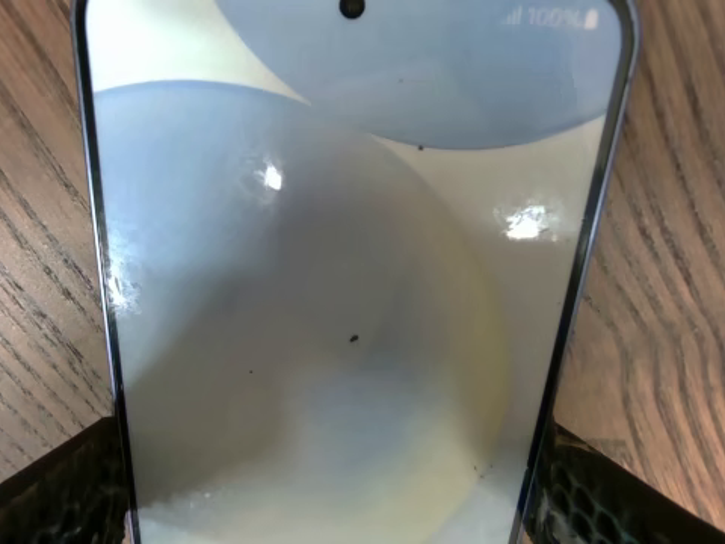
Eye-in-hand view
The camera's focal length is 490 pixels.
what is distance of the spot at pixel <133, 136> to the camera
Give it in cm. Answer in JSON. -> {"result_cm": 7.2}
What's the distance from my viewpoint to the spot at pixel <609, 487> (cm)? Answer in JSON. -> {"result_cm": 7.1}
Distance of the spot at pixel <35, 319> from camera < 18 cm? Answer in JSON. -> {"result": true}
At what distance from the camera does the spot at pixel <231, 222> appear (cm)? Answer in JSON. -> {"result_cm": 7.6}
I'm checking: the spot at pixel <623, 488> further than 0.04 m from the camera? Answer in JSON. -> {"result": true}
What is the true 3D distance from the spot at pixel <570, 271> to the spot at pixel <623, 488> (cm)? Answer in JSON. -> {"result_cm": 3.2}
